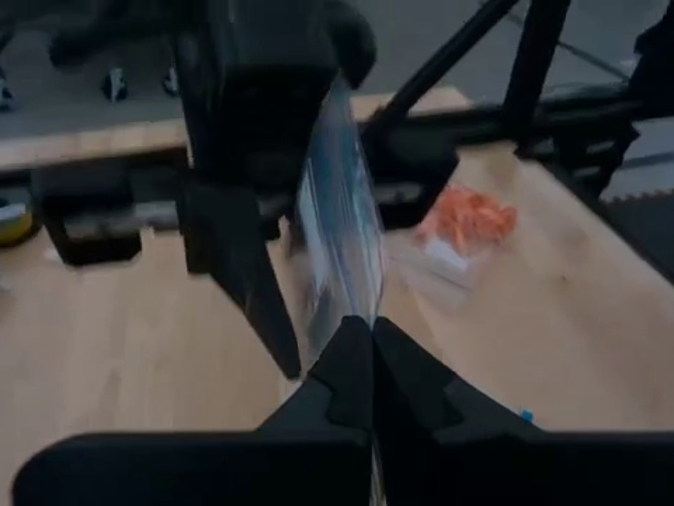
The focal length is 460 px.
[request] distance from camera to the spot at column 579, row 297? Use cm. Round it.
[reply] That's 42 cm.
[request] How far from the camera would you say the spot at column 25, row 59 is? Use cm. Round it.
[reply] Estimated at 270 cm.
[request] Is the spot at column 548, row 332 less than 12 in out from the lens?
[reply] no
